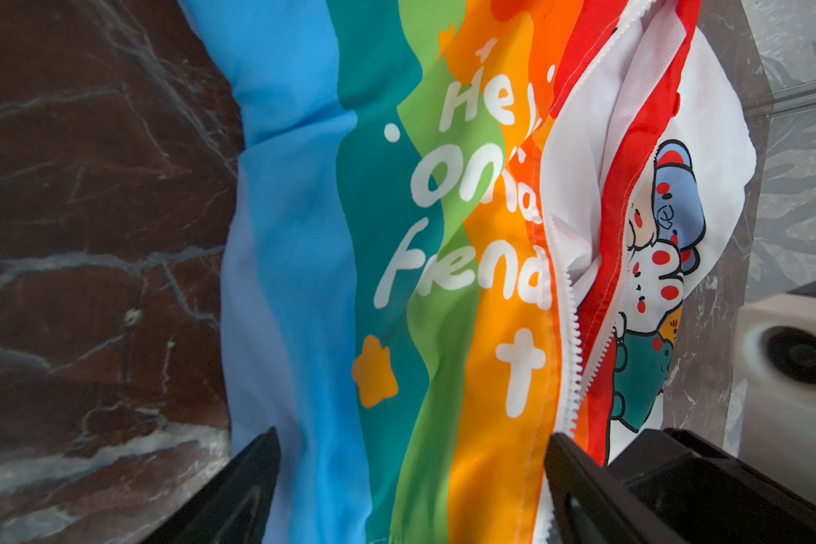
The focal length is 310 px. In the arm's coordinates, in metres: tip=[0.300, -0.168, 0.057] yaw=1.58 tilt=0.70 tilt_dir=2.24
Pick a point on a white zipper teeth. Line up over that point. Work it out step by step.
White zipper teeth: pixel (573, 343)
Going straight down, the gripper lands at: (345, 392)
Gap right in the picture ≈ 0.078 m
Gap up in the picture ≈ 0.021 m
Picture right, in the arm's axes = (cos(yaw), sin(yaw)) = (cos(1.58), sin(1.58)) = (-0.009, 1.000)
Picture up, in the arm's axes = (-sin(yaw), cos(yaw)) = (-1.000, -0.009)
Move = gap right × picture right + gap up × picture up = 0.078 × (-0.009, 1.000) + 0.021 × (-1.000, -0.009) = (-0.022, 0.078) m
New position = tip + move = (0.300, -0.168) + (-0.022, 0.078) = (0.278, -0.090) m
Distance to move = √((-0.022)² + 0.078²) = 0.081 m
Lined up before moving (within 0.02 m)? 0.081 ≥ 0.02, so no
